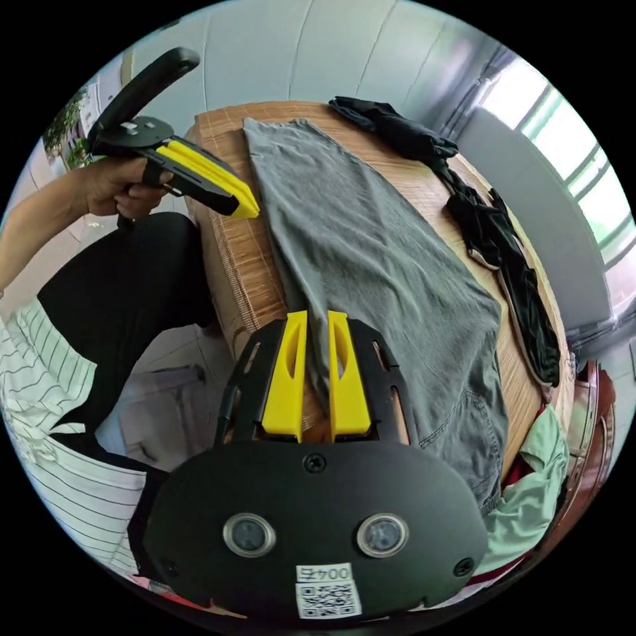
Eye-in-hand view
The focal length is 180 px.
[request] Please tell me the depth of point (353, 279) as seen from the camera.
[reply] Approximately 255 millimetres
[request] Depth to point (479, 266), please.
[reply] Approximately 378 millimetres
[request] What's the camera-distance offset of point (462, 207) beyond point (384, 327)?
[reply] Approximately 120 millimetres
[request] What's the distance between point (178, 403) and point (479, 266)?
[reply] Approximately 1096 millimetres
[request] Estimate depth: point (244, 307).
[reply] Approximately 219 millimetres
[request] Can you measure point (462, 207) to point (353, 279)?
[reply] Approximately 452 millimetres
